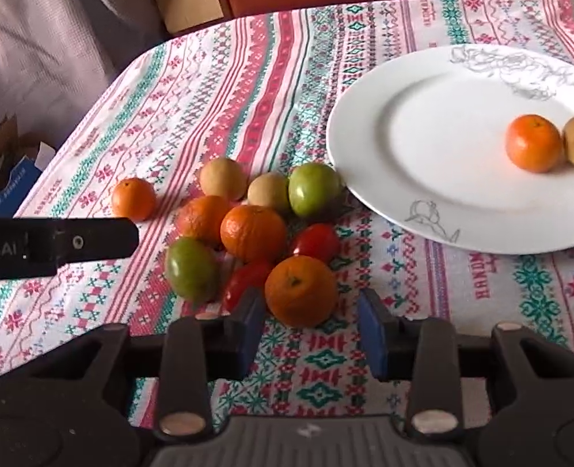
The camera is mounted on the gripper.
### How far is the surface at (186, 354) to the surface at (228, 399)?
10.3 centimeters

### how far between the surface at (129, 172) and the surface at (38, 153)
31.5 centimeters

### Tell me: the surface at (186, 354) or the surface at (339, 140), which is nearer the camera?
The surface at (186, 354)

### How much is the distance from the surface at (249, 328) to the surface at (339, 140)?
17.0 centimeters

